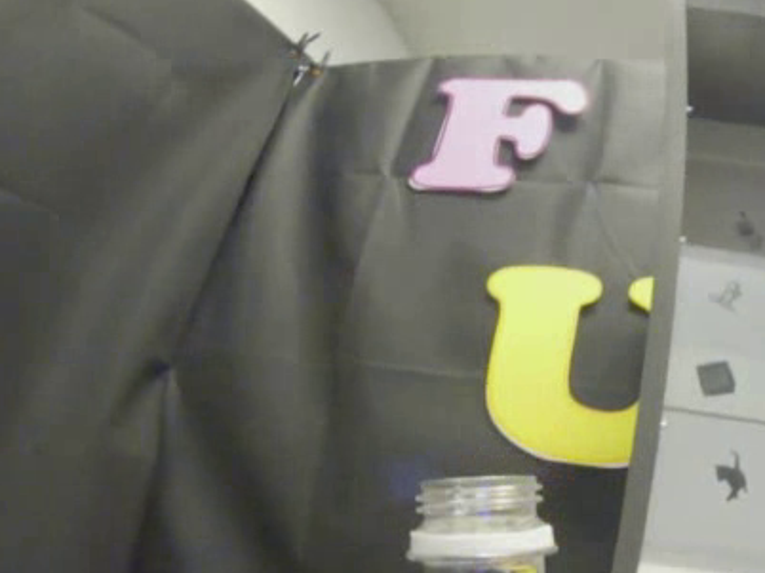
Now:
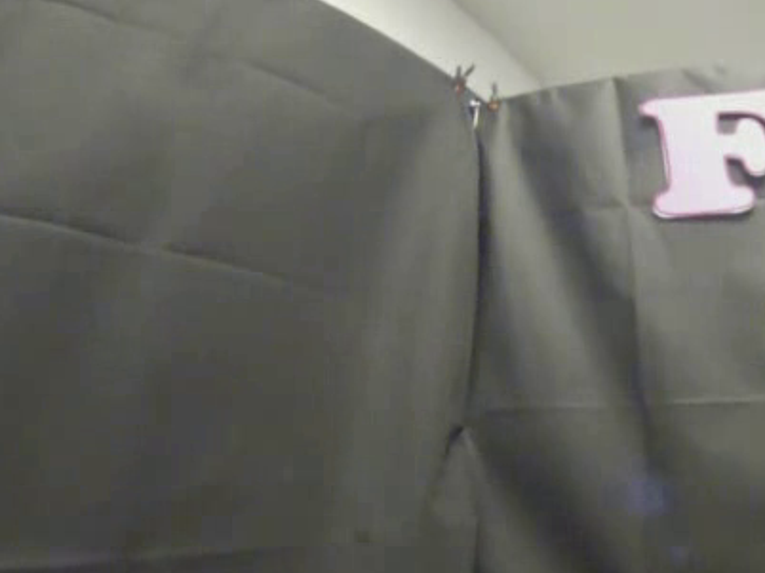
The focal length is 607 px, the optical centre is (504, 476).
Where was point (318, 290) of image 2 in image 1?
[58, 214]
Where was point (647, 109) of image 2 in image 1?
[447, 87]
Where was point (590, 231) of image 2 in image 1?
[342, 193]
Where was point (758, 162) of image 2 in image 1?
[530, 146]
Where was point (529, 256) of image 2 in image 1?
[281, 210]
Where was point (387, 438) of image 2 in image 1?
[84, 363]
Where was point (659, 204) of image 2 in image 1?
[416, 175]
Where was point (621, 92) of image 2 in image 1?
[434, 69]
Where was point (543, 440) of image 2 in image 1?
[236, 388]
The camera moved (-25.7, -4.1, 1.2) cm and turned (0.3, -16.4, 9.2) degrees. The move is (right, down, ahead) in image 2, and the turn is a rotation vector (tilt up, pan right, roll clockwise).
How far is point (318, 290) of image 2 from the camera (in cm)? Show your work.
Match in image 1: (58, 214)
Lens distortion: too large to triangulate
Depth by eye ≈ 82.0 cm
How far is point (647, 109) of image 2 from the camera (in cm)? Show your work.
Match in image 1: (447, 87)
Lens distortion: too large to triangulate
Depth by eye ≈ 100.8 cm
